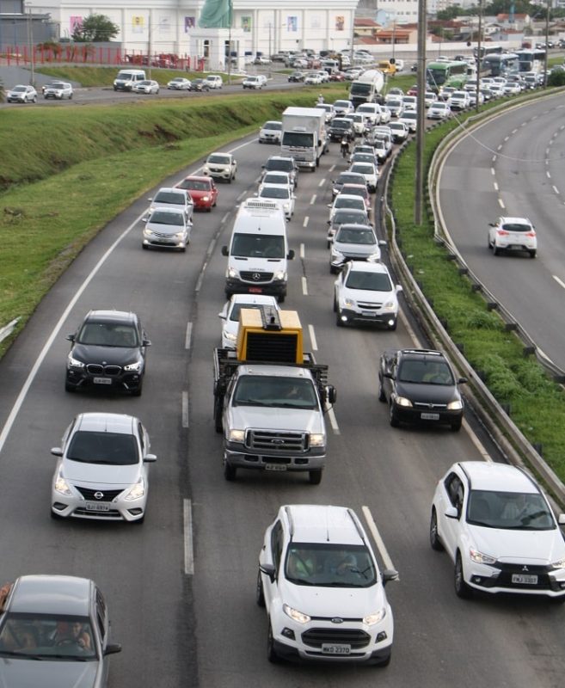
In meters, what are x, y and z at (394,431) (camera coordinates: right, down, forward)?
(2.47, 1.93, 28.12)

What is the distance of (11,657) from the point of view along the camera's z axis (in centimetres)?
1377

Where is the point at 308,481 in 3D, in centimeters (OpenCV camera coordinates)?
(49, 261, 2423)

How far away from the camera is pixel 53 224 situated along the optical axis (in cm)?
5647

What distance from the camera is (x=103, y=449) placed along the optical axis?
2162 cm

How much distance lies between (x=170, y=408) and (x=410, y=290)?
1647 cm

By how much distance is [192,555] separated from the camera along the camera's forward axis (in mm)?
20062

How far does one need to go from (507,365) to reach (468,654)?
1727cm

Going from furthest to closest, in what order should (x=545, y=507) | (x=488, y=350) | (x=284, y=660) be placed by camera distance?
(x=488, y=350), (x=545, y=507), (x=284, y=660)

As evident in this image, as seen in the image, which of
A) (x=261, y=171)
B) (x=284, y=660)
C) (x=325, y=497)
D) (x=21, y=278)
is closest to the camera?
(x=284, y=660)

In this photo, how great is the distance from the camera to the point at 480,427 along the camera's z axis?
94.3 ft

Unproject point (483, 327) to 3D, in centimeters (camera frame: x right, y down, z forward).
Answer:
(604, -50, 3819)

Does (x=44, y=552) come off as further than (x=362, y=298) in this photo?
No

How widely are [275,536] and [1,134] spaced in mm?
66499

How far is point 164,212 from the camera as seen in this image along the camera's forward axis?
48.4m

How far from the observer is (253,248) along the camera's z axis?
4006 centimetres

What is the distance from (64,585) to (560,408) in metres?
17.8

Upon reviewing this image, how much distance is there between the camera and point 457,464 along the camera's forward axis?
819 inches

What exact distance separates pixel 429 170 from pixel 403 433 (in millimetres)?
46087

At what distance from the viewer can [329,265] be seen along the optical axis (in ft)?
152

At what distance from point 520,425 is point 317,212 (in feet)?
104

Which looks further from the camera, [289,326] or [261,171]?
[261,171]

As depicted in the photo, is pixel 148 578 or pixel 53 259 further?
pixel 53 259
